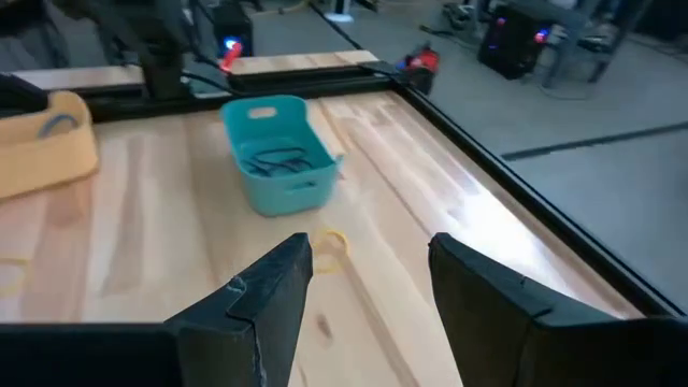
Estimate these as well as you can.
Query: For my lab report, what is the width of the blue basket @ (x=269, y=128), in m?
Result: 0.100 meters
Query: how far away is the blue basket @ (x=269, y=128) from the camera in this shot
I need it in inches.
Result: 17.6 inches
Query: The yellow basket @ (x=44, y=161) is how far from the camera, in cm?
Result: 34.2 centimeters
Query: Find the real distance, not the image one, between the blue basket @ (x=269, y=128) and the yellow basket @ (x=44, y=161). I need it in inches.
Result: 9.2 inches
